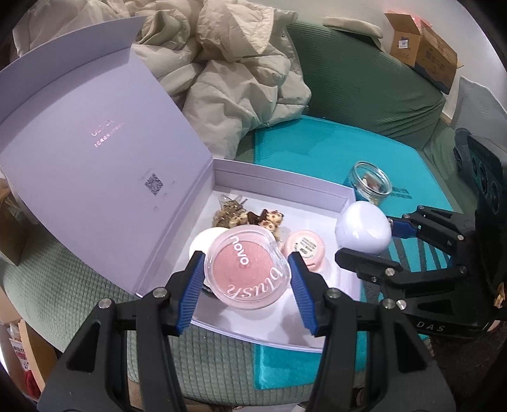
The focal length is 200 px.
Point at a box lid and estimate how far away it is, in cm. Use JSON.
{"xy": [105, 165], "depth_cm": 14.6}
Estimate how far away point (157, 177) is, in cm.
19.7
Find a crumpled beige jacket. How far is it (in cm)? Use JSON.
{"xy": [234, 73], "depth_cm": 30.8}
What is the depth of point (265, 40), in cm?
29.2
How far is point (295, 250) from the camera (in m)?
0.207
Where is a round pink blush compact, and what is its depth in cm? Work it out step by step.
Position in the image: (249, 267)
Opposite edges: (210, 288), (280, 250)
Apparent size = sqrt((280 - 210)^2 + (288 - 250)^2) = 80 px
True size: about 4.3 cm
Depth = focal length * true size / apparent size = 200 * 4.3 / 80 = 10.8 cm
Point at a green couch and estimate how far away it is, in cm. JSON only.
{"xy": [364, 76], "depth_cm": 45.1}
